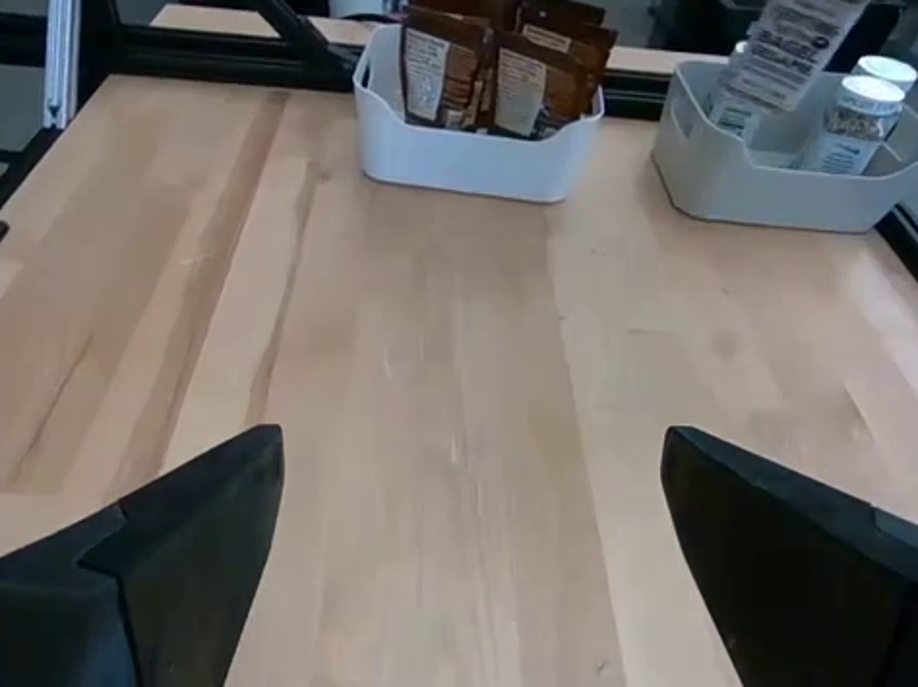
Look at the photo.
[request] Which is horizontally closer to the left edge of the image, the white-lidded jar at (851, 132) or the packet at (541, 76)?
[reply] the packet
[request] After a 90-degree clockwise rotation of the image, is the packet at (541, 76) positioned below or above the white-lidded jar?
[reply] above
